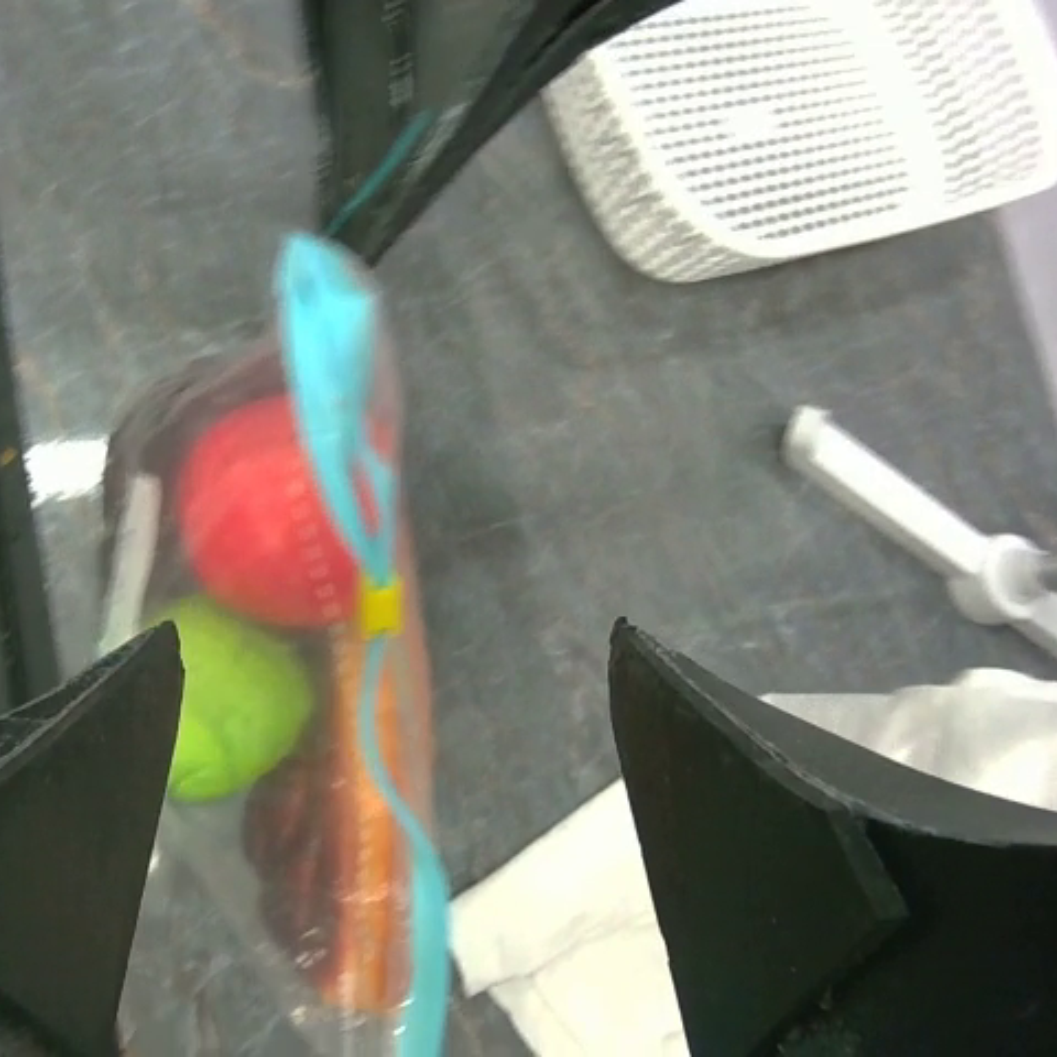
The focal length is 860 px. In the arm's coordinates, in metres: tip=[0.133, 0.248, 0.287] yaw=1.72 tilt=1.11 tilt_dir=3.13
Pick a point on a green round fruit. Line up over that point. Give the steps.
Green round fruit: at (245, 710)
Where the gripper would land: (265, 688)
Offset right in the picture ≈ -0.006 m
Offset up in the picture ≈ -0.007 m
Picture right, in the arm's axes = (cos(yaw), sin(yaw)) = (cos(1.72), sin(1.72)) = (-0.149, 0.989)
Picture up, in the arm's axes = (-sin(yaw), cos(yaw)) = (-0.989, -0.149)
Move = offset right · picture right + offset up · picture up = -0.006 · (-0.149, 0.989) + (-0.007) · (-0.989, -0.149) = (0.008, -0.005) m
Goal = tip + move = (0.133, 0.248) + (0.008, -0.005) = (0.141, 0.243) m
Length of the move = √(0.008² + (-0.005)²) = 0.009 m
Lined up before the move (within 0.02 m)? 0.009 < 0.02, so yes
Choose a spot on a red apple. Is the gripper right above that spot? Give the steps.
Red apple: at (265, 551)
Where the gripper would land: (265, 688)
Offset right in the picture ≈ -0.004 m
Offset up in the picture ≈ 0.042 m
Picture right, in the arm's axes = (cos(yaw), sin(yaw)) = (cos(1.72), sin(1.72)) = (-0.149, 0.989)
Picture up, in the arm's axes = (-sin(yaw), cos(yaw)) = (-0.989, -0.149)
Move = offset right · picture right + offset up · picture up = -0.004 · (-0.149, 0.989) + 0.042 · (-0.989, -0.149) = (-0.041, -0.010) m
Goal = tip + move = (0.133, 0.248) + (-0.041, -0.010) = (0.092, 0.238) m
Length of the move = √((-0.041)² + (-0.010)²) = 0.042 m
Lined up (within 0.02 m)? 0.042 ≥ 0.02, so no
